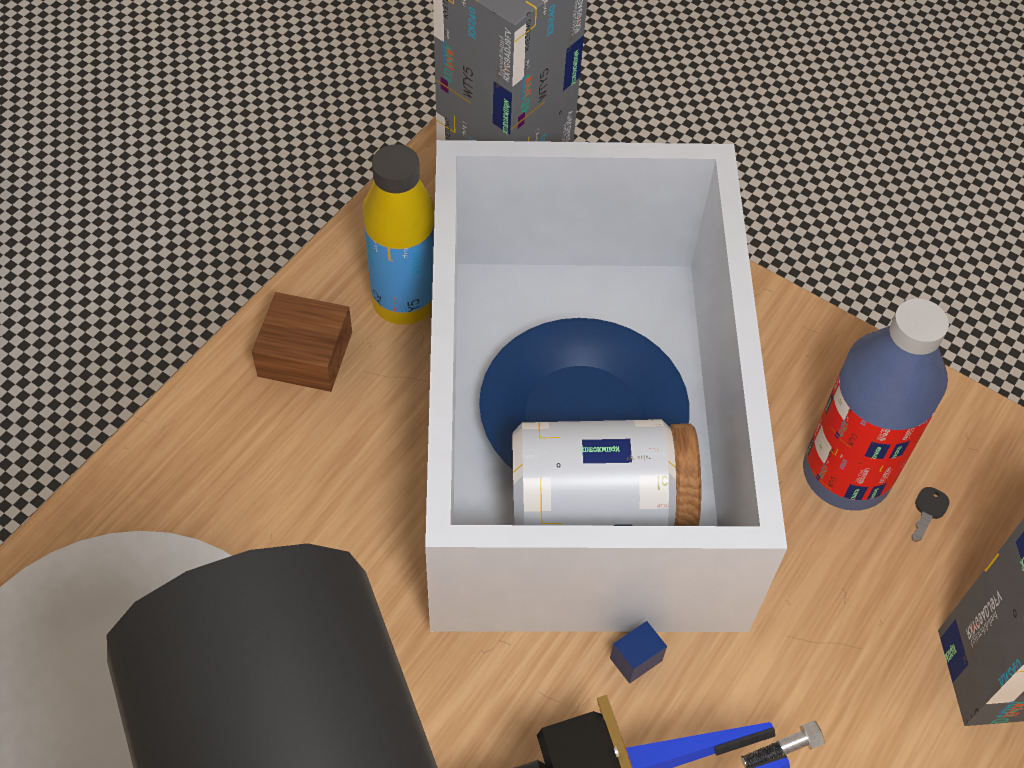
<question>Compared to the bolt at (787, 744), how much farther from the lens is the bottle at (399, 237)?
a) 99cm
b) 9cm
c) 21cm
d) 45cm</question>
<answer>c</answer>
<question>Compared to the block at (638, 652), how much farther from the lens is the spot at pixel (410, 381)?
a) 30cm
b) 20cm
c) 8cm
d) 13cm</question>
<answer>d</answer>
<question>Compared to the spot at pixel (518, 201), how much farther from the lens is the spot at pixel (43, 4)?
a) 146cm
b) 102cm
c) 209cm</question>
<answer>a</answer>
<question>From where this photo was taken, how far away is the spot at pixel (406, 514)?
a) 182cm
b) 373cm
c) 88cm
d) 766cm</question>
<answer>c</answer>
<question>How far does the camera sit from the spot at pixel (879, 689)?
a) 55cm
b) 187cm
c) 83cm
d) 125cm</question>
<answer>c</answer>
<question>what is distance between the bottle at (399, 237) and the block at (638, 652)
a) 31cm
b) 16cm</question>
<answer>a</answer>
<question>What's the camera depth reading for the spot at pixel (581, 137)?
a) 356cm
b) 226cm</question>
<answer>b</answer>
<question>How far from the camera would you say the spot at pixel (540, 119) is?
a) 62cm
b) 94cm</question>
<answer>b</answer>
